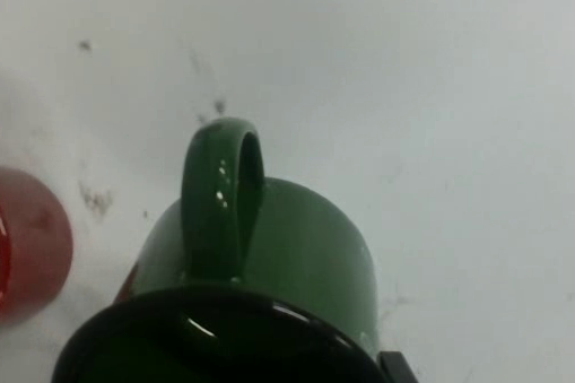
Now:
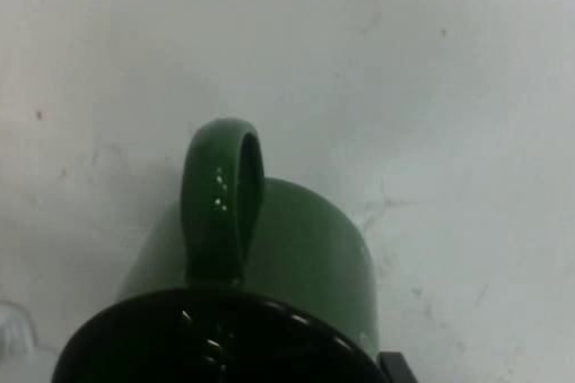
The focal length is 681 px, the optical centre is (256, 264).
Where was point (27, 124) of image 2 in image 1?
[135, 220]
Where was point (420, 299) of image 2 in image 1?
[421, 378]
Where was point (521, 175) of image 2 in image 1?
[498, 288]
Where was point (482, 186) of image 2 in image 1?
[470, 294]
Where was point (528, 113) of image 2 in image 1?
[503, 244]
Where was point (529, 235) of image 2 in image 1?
[503, 333]
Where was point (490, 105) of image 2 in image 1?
[477, 236]
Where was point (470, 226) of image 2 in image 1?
[460, 323]
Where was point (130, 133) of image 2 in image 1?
hidden
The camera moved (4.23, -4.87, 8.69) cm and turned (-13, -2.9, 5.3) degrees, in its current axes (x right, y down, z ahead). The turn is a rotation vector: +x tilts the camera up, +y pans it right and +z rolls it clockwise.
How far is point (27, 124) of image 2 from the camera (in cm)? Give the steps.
Same point in image 1: (135, 220)
Lens distortion: small
With the camera's turn undone = (135, 220) rotated by (13, 2.9, -5.3) degrees = (155, 71)
Disparity in x = 155 − 27 = 128 px
Pixels from centre = 155 − 256 = -101 px
Depth = (focal length × move right − pixels from centre × move ahead) ÷ disparity = (681 × 4.23 − (-101) × 8.69) ÷ 128 = (2880.63 − (-877.69)) ÷ 128 = 3758.32 ÷ 128 = 29.4 cm
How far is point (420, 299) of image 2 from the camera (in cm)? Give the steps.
Same point in image 1: (421, 378)
Lens distortion: small
With the camera's turn undone = (421, 378) rotated by (13, 2.9, -5.3) degrees = (459, 206)
Disparity in y = 206 − 299 = -93 px
Pixels from centre = 206 − 264 = -58 px
Depth = (focal length × move down − pixels from centre × move ahead) ÷ disparity = (681 × (-4.87) − (-58) × 8.69) ÷ (-93) = (-3316.47 − (-504.02)) ÷ (-93) = -2812.45 ÷ (-93) = 30.2 cm
